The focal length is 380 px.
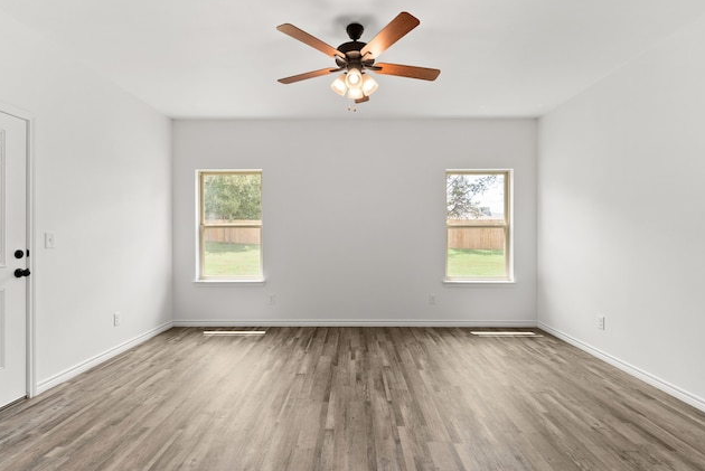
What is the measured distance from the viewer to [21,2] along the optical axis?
252 centimetres

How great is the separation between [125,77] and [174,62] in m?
0.73

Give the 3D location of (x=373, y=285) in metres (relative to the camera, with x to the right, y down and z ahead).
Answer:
(0.28, 0.68, 5.05)

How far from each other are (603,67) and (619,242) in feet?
5.38

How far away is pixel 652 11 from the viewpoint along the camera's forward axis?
2615 millimetres

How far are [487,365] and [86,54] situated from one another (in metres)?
4.53

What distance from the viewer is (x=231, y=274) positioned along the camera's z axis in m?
5.20

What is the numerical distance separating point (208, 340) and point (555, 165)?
15.4 feet

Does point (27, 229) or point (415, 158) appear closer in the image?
point (27, 229)

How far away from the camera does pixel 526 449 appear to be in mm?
2123

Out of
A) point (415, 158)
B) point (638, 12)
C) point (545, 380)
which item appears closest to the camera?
point (638, 12)

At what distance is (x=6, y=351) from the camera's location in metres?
2.67

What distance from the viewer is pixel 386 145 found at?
16.6 feet

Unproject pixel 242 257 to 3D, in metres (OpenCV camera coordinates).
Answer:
(-1.52, 0.31, 5.18)

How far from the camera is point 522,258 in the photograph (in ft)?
16.6

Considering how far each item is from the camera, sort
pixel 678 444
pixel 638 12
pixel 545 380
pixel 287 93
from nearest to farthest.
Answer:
pixel 678 444 < pixel 638 12 < pixel 545 380 < pixel 287 93

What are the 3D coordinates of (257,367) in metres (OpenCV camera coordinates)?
(-0.87, 1.22, 3.47)

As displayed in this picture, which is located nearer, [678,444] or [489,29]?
[678,444]

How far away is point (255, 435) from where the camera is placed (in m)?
2.26

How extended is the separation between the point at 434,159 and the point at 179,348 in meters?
3.88

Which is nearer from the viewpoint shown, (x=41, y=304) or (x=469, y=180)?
(x=41, y=304)

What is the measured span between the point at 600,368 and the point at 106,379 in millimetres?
4414

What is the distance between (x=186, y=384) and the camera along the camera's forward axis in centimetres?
308
